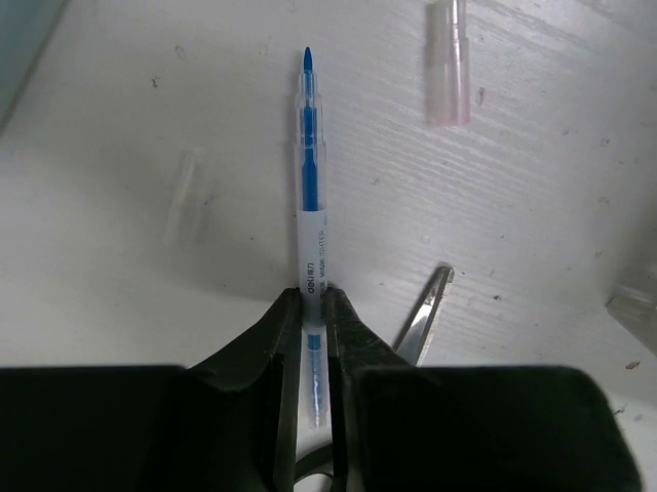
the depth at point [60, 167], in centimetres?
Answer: About 13.0 centimetres.
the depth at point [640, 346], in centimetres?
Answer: About 16.1 centimetres.
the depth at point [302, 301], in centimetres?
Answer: About 14.1 centimetres.
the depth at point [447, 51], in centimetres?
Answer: About 11.5 centimetres.
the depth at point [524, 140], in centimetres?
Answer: About 12.6 centimetres.
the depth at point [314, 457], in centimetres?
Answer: About 18.5 centimetres.
